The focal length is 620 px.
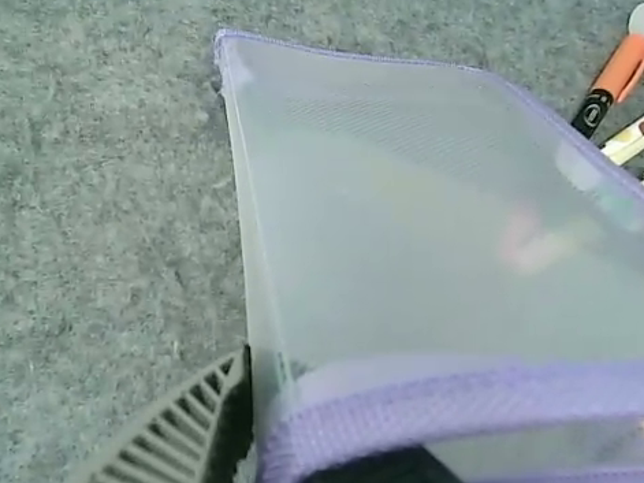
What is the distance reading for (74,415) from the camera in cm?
21.9

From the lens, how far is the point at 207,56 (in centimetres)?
27.0

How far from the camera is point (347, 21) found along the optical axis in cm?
28.9

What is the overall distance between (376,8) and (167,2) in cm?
9.5

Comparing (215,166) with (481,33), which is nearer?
(215,166)

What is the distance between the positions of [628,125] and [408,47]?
0.112 m

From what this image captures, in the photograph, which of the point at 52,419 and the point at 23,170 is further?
the point at 23,170

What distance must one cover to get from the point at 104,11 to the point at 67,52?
2.5 cm

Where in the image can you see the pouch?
(414, 238)

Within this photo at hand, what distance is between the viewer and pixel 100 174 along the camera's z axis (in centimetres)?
24.6

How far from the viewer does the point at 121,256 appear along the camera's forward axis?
238 millimetres

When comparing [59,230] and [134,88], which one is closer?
[59,230]

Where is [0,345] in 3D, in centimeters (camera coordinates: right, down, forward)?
(-11.7, 3.8, 22.1)

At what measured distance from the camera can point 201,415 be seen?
0.103 m

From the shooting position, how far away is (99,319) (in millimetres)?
230

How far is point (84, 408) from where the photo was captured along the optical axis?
220mm

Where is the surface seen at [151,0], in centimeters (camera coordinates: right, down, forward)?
(-7.5, -10.5, 27.2)

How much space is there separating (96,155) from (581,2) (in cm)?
24.6
